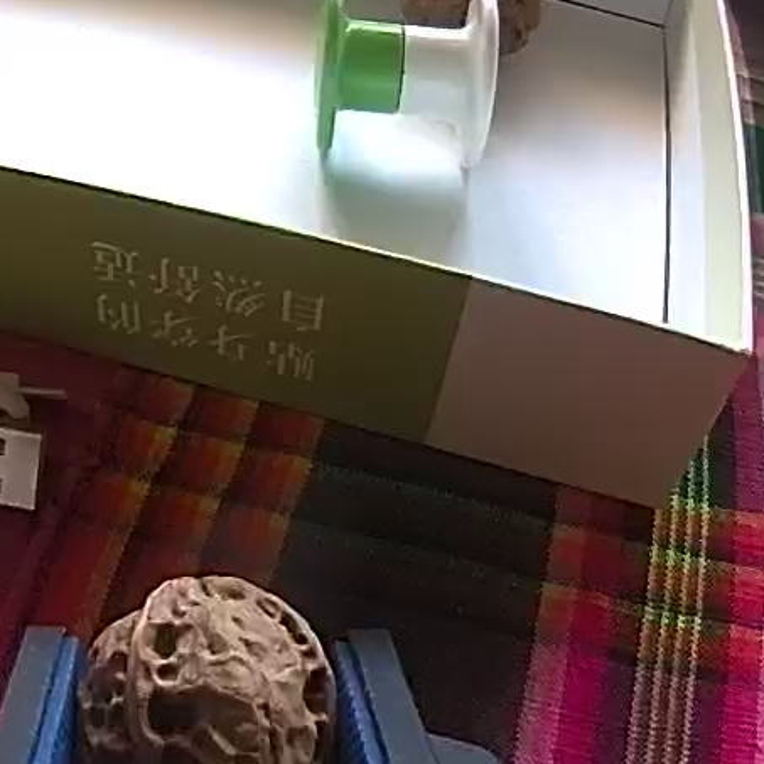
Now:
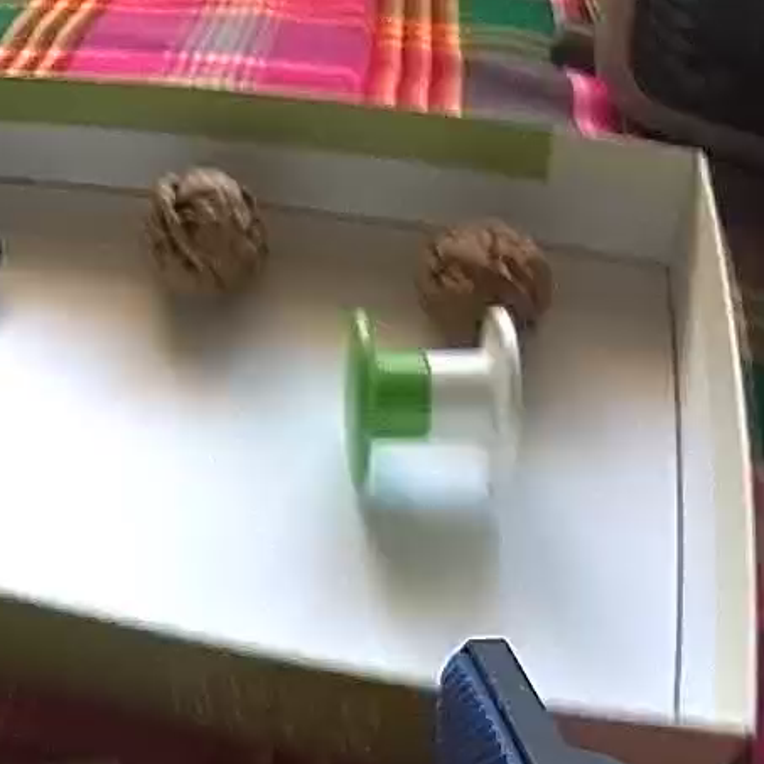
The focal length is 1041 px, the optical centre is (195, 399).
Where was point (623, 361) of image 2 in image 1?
[612, 90]
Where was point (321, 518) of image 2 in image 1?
[278, 185]
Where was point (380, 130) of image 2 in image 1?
out of view
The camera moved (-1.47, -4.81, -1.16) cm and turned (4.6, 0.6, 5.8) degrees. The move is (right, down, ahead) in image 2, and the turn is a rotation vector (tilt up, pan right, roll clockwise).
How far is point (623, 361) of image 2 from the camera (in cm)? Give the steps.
In image 1: (612, 90)
Lens distortion: too large to triangulate
Depth by eye ≈ 22.2 cm
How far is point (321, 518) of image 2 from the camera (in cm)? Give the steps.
In image 1: (278, 185)
Lens distortion: small
With the camera's turn undone = (278, 185) rotated by (-4.6, -0.6, -5.8) degrees = (248, 264)
Disparity in y = 264 − 518 = -254 px
Pixels from centre = 264 − 399 = -135 px
Depth = (focal length × move down − pixels from centre × move ahead) / disparity = (1041 × (-4.81) − (-135) × (-1.16)) / (-254) = (-5007.21 − 156.6) / (-254) = -5163.81 / (-254) = 20.3 cm
